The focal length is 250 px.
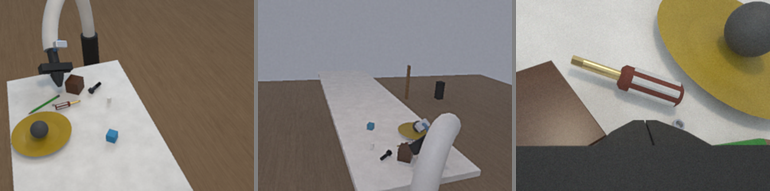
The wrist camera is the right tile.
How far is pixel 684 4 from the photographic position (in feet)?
1.052

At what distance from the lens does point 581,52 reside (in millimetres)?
231

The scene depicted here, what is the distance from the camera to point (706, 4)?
0.343 metres

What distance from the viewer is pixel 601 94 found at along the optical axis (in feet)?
0.697

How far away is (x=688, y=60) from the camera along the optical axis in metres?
0.259

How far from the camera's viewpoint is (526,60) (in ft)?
0.671

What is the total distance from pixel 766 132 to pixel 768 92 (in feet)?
0.169

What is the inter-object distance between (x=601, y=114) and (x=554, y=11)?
0.123m

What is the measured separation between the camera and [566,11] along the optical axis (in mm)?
255

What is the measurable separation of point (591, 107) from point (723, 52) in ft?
0.590

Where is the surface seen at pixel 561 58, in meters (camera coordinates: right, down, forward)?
(-0.071, -0.032, 0.219)

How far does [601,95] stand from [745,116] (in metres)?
0.148

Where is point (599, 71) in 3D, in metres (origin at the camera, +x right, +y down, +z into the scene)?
(-0.036, -0.020, 0.208)

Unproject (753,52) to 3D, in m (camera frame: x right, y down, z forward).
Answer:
(0.120, -0.046, 0.282)

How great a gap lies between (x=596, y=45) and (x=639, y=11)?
8.6cm

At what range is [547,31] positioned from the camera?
231mm

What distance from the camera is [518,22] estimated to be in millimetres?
224
